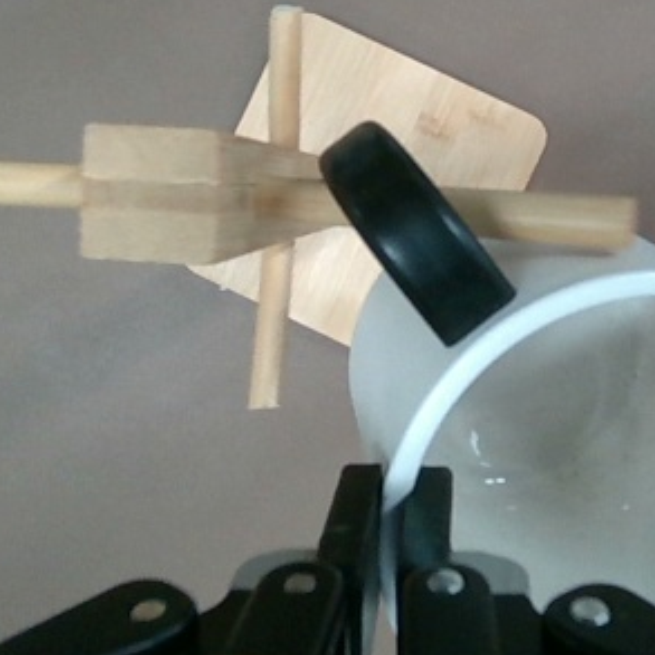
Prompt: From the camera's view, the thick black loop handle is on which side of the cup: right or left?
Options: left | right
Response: left

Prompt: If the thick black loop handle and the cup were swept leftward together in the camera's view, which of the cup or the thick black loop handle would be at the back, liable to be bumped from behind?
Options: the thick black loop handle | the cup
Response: the cup

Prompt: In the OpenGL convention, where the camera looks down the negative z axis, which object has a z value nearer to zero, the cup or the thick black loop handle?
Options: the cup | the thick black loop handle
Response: the thick black loop handle

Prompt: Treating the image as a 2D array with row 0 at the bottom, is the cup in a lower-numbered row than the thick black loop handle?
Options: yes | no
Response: yes

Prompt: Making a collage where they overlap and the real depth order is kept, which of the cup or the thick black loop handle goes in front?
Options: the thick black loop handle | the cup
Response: the thick black loop handle

